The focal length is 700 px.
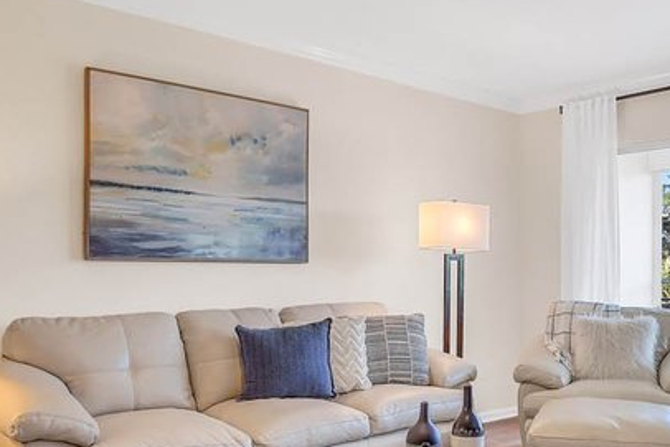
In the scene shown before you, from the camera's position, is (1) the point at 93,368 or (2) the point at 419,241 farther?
(2) the point at 419,241

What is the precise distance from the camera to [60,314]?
3.70 m

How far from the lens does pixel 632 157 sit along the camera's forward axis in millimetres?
5015

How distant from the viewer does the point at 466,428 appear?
8.31ft

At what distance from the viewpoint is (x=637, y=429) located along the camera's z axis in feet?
9.07

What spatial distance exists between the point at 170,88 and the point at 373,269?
5.49 ft

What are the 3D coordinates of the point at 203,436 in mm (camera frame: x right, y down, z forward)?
(-496, 865, 2939)

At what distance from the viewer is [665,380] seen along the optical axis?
3550mm

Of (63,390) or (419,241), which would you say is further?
(419,241)

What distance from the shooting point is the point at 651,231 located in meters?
5.06

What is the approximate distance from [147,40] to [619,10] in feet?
8.12

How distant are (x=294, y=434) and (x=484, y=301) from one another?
256cm

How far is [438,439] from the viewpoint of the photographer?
253 centimetres

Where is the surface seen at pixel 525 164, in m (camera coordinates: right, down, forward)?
(1.58, -0.48, 5.56)

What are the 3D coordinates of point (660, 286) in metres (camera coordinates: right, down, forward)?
(2.52, 0.48, 5.02)

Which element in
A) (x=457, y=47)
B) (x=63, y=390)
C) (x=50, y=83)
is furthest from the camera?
(x=457, y=47)

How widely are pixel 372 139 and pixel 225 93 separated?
105cm

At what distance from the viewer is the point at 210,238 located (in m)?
4.05

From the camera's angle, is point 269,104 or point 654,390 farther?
point 269,104

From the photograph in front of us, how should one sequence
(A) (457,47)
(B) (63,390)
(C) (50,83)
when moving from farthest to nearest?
(A) (457,47) > (C) (50,83) > (B) (63,390)

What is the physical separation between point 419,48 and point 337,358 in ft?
6.63

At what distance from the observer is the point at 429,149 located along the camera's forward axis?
5.05 m

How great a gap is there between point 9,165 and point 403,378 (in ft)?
7.11
